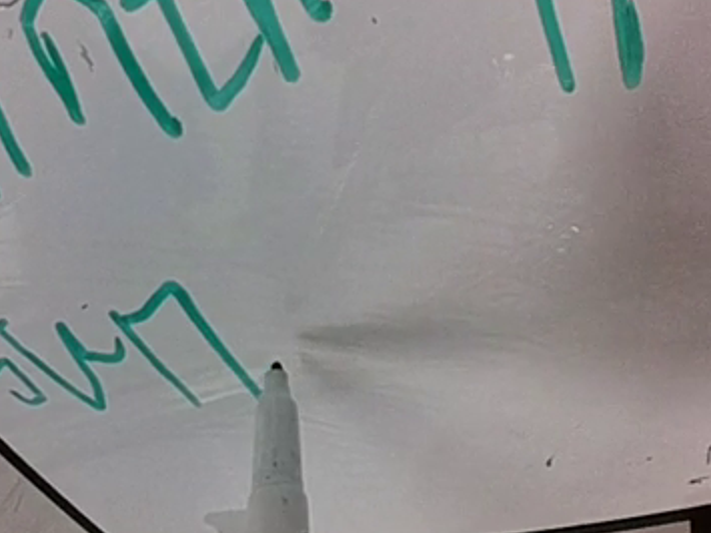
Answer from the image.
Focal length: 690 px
What's the depth of the point at (227, 297) in this frame, in centimeters?
14.2

What's the depth of the point at (145, 129) in this frame, in centimeters?
11.9

What's the depth of the point at (81, 317) in this frame, in centimeters?
15.0

What's the depth of the point at (203, 163) in this frame, in centimeters?
12.3

What's the depth of the point at (365, 267) in this frame, in centimeters?
13.5

What's the depth of the point at (463, 143) in this frame, in centimeters?
11.5

I'd like the distance from the camera to the point at (393, 493). Give it in centimeters.
17.3

